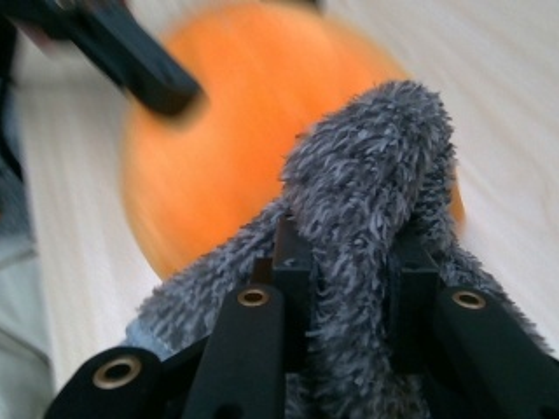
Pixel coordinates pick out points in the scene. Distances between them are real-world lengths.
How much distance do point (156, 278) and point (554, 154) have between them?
0.222 meters

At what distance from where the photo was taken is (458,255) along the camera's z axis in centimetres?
9.2

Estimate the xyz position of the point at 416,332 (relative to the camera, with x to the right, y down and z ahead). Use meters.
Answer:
(0.026, 0.024, 0.072)

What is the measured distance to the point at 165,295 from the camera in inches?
3.52

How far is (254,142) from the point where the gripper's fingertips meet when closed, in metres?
0.035

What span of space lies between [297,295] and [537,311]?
0.462 ft

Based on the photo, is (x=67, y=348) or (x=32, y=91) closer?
(x=67, y=348)

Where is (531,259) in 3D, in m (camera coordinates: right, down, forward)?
(0.118, 0.023, 0.171)

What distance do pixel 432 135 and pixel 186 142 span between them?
79 millimetres

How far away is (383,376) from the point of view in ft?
0.238

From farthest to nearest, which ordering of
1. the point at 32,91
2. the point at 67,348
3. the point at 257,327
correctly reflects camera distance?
1. the point at 32,91
2. the point at 67,348
3. the point at 257,327

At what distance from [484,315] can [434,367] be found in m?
0.013

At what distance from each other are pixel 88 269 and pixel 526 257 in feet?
0.704

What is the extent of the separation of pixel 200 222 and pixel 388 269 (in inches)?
2.48

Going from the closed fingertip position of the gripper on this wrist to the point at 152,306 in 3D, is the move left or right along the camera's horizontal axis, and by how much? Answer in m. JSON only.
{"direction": "left", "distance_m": 0.044}

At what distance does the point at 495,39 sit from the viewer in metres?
0.256

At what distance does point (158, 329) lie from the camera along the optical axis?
8.7cm

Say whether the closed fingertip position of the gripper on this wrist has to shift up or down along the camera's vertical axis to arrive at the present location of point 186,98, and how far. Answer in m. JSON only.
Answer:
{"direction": "up", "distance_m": 0.038}

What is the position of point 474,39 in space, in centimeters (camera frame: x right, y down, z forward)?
(13.7, -12.0, 25.9)

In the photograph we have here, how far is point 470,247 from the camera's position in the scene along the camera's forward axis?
0.584ft

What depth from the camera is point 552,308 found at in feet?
0.519

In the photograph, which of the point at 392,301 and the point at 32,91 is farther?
the point at 32,91

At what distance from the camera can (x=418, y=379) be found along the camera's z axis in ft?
0.250

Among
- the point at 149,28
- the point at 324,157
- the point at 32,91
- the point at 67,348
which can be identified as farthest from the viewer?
the point at 149,28

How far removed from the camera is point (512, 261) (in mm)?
172

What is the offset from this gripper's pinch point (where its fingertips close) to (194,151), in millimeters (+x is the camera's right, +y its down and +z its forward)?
(-43, -26, 15)

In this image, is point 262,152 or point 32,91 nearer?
point 262,152
